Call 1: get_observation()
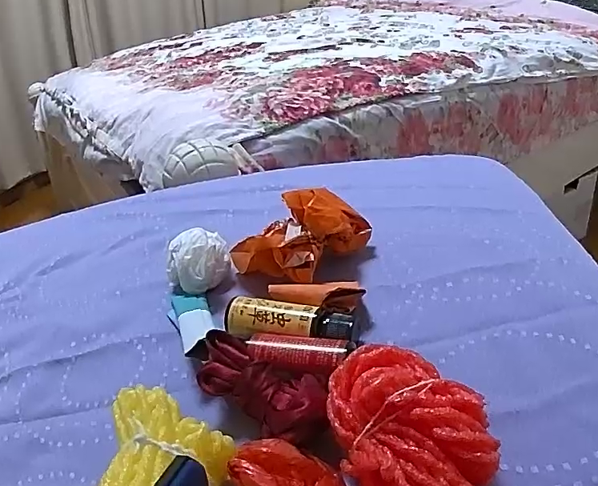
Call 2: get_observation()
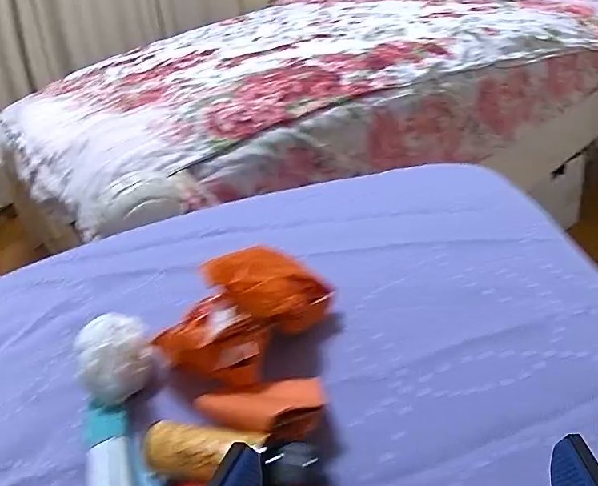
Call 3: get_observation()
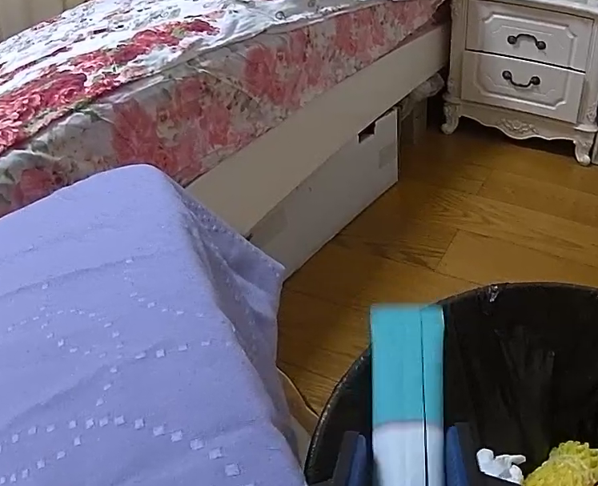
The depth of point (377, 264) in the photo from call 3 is 117cm.
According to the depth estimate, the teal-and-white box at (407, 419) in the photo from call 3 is 11cm from the camera.
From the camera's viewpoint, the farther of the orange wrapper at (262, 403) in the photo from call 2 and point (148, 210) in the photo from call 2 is point (148, 210) in the photo from call 2.
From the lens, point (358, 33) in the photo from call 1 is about 129cm away.
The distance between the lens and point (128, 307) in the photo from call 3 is 21cm.
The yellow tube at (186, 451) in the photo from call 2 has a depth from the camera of 17cm.
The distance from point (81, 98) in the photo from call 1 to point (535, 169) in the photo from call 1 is 108cm.
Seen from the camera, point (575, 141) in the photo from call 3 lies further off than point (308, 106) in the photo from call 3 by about 45cm.
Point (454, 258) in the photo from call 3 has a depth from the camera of 115cm.
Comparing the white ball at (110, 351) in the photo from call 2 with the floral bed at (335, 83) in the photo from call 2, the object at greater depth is the floral bed.
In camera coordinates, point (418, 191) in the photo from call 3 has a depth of 141cm.
